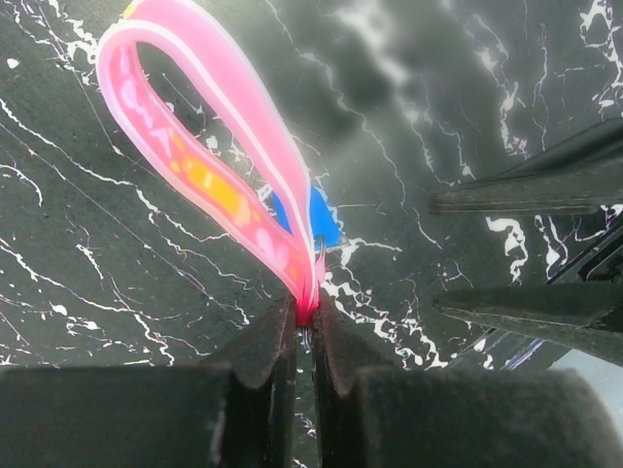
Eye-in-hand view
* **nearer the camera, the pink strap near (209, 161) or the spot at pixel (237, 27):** the pink strap near (209, 161)
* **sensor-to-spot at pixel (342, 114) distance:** 26.3 centimeters
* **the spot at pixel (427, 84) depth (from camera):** 27.3 centimeters
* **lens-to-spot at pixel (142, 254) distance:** 26.0 centimeters
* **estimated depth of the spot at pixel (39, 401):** 3.2 centimeters
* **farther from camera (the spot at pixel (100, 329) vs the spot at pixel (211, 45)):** the spot at pixel (100, 329)
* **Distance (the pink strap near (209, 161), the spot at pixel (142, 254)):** 18.7 centimeters
